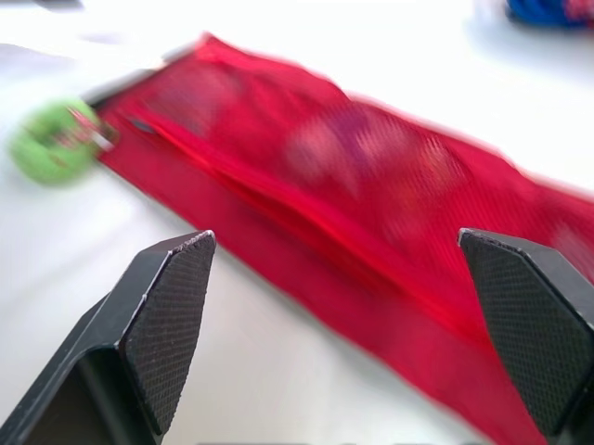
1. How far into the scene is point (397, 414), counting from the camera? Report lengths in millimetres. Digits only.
166
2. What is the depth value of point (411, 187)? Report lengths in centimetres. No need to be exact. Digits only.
24
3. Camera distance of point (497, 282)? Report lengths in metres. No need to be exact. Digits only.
0.08
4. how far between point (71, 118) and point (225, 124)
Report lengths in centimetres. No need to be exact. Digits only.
12
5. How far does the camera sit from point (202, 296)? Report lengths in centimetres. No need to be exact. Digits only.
9
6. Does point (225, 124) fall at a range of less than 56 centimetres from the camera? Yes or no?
Yes
